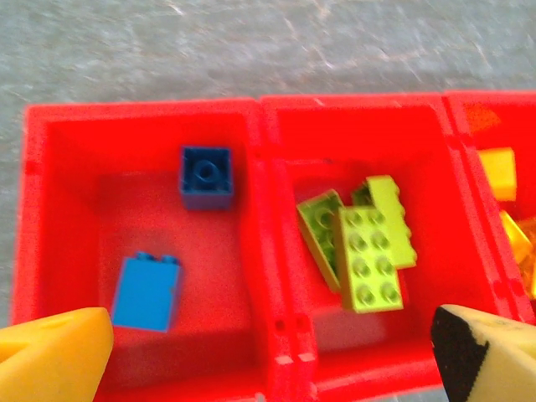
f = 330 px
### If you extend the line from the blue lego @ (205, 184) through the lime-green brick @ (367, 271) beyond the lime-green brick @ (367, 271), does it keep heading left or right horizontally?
right

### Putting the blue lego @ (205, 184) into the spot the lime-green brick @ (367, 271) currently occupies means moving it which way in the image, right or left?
right

